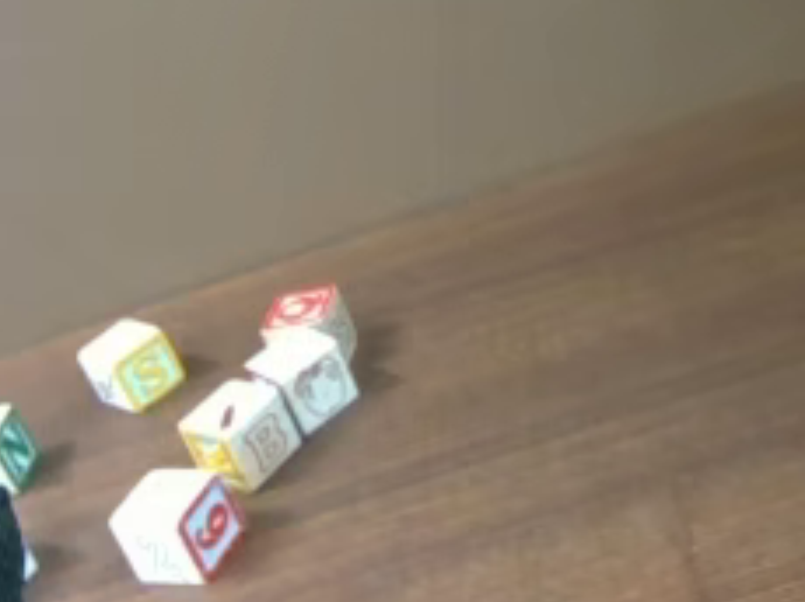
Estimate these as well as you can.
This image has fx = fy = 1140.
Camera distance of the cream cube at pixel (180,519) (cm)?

Around 39.8 centimetres.

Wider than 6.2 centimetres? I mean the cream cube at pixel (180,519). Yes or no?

No.

